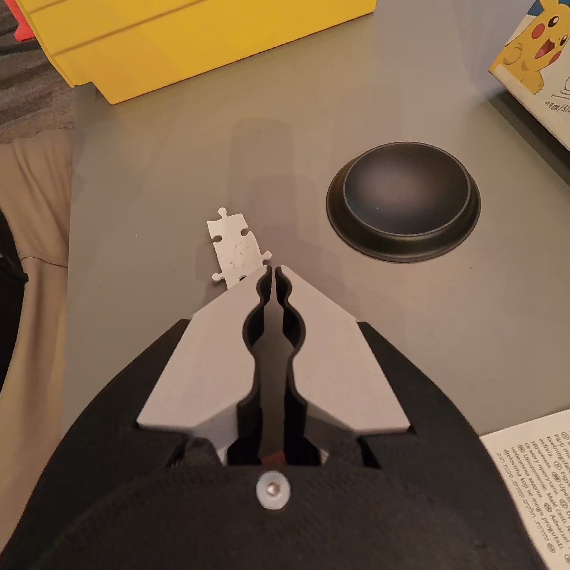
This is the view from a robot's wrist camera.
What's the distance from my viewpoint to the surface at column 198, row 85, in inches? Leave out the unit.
10.7
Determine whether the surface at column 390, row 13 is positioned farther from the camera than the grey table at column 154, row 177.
Yes
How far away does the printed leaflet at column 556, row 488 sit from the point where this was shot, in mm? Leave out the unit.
119
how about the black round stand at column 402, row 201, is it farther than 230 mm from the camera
No
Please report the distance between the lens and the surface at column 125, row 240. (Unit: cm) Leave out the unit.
20.7
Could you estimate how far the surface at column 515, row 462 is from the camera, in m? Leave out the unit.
0.125
